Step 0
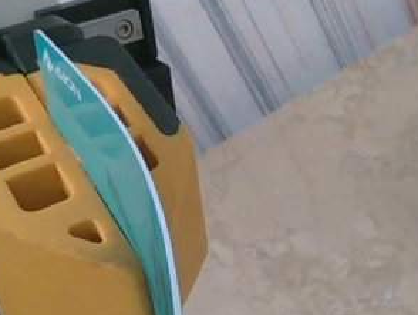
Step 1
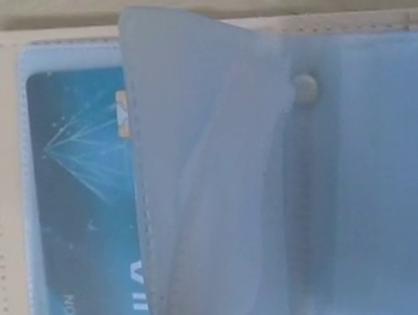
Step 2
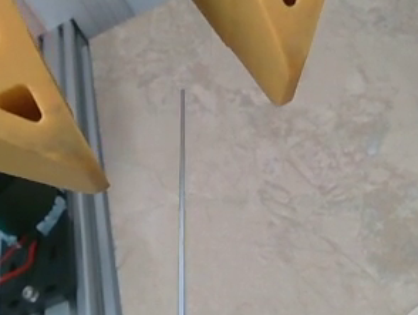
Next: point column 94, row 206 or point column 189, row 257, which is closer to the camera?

point column 189, row 257

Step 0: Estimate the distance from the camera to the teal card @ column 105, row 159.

Roughly 0.10 meters from the viewpoint.

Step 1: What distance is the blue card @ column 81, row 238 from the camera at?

It's 0.14 meters away.

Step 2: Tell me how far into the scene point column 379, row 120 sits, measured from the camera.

Close to 0.43 meters.

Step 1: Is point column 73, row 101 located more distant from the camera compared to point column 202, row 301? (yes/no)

yes

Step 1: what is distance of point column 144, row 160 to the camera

That's 0.11 meters.

